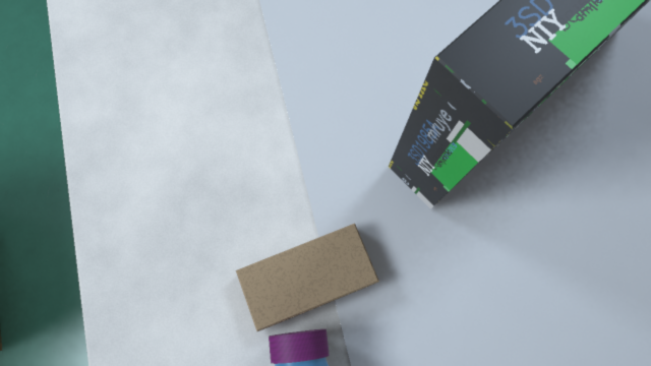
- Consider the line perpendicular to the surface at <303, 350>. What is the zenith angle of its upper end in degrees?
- 12°.
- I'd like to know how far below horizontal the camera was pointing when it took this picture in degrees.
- 75°.
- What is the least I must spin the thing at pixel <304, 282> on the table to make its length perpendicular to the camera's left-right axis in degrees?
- 69°.
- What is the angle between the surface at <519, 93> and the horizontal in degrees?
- 0°.
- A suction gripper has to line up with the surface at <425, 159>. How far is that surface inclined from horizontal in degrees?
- 90°.
